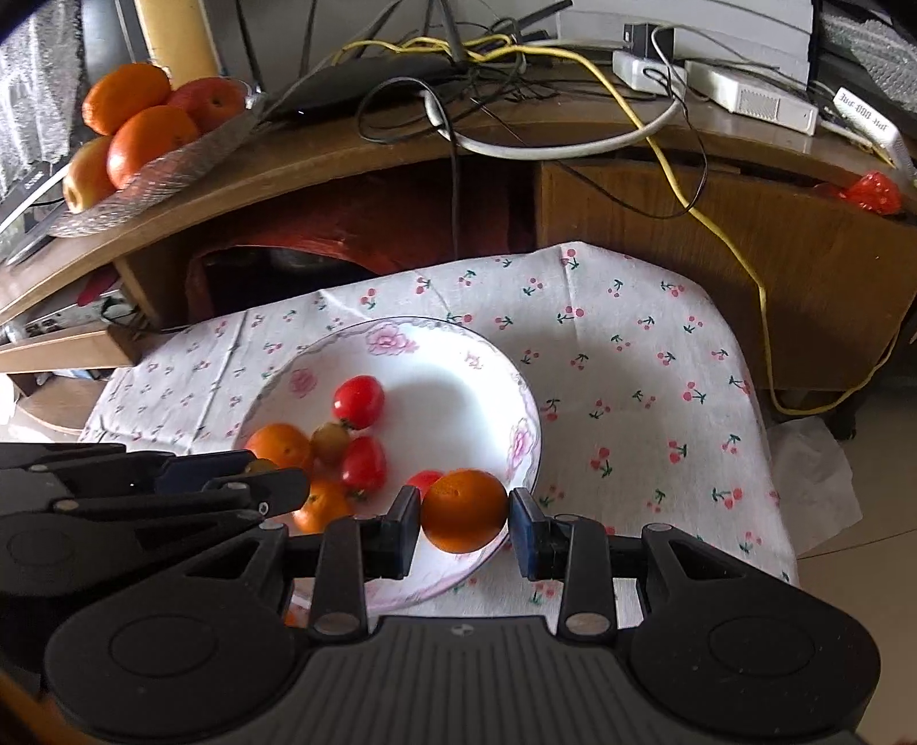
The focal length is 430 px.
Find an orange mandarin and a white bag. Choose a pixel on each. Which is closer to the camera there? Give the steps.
Orange mandarin: at (465, 510), depth ≈ 13.2 cm
White bag: at (814, 459), depth ≈ 45.7 cm
Comparison: 13.2 < 45.7
Closer: orange mandarin
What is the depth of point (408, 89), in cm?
29.9
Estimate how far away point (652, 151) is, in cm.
24.3
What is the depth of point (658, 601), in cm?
6.7
